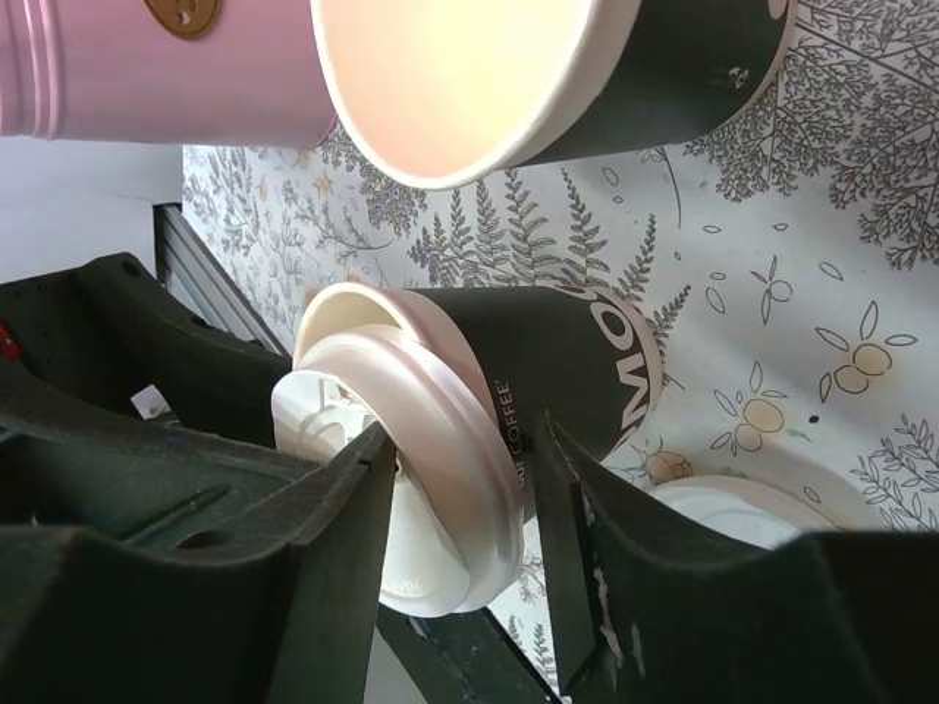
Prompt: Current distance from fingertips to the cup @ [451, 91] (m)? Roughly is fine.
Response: approx 0.09 metres

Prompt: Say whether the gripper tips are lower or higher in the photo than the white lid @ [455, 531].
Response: higher

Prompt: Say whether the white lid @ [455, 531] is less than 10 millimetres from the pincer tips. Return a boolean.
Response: false

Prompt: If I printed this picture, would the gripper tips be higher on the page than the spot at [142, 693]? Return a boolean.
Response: true

